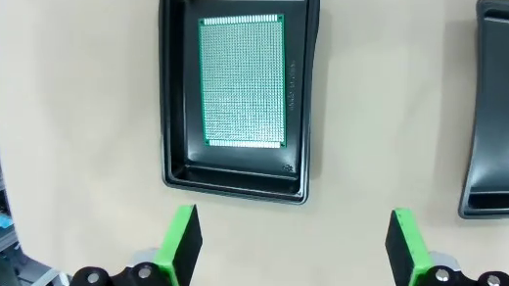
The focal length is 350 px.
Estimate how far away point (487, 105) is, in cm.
28.1
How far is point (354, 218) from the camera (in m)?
0.32
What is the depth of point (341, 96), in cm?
30.3
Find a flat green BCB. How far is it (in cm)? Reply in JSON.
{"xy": [242, 81], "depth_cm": 31.2}
